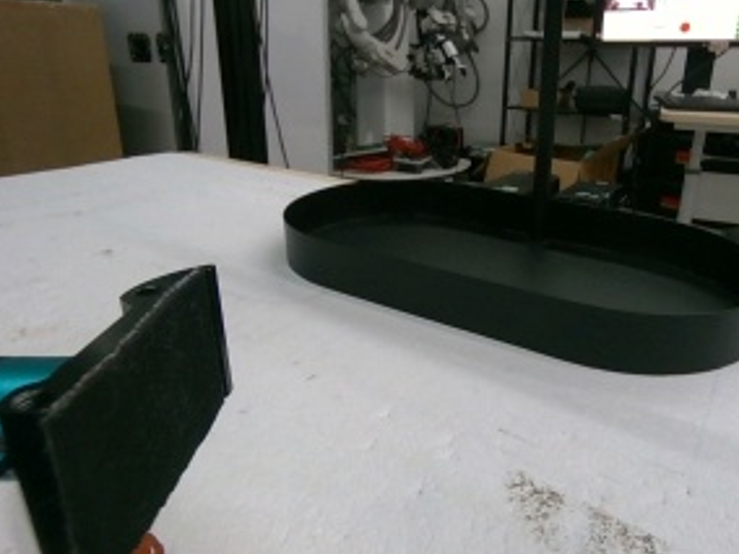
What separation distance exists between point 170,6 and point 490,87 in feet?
6.89

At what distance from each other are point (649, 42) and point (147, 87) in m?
1.63

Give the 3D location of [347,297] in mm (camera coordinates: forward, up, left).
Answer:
(322, -12, 11)

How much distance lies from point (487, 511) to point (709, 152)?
6.217 ft

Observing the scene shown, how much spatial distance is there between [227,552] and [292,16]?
95.83 inches

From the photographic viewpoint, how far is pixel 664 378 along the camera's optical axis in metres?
0.23

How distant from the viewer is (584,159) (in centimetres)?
231.1

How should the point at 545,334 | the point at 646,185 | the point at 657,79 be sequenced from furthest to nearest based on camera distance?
1. the point at 657,79
2. the point at 646,185
3. the point at 545,334

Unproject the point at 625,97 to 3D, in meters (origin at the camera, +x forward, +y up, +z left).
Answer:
(2.687, 0.900, -1.282)

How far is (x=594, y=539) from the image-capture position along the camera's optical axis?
0.16 metres

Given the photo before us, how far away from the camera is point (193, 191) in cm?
56.7

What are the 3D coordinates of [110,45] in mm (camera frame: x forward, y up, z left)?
(2042, 807, 892)

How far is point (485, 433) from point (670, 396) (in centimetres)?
8.2

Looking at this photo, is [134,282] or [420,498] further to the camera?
[134,282]

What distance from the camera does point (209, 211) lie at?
48.5 centimetres

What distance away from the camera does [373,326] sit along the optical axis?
0.29 metres

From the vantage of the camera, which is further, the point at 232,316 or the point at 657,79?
the point at 657,79

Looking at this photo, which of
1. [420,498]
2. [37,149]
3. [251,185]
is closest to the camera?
[420,498]

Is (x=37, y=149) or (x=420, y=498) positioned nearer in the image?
(x=420, y=498)

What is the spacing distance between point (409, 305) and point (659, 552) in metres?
0.17

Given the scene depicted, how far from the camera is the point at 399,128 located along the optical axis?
3.11 metres

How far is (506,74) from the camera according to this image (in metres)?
3.07

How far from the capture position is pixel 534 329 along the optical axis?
25.5 centimetres
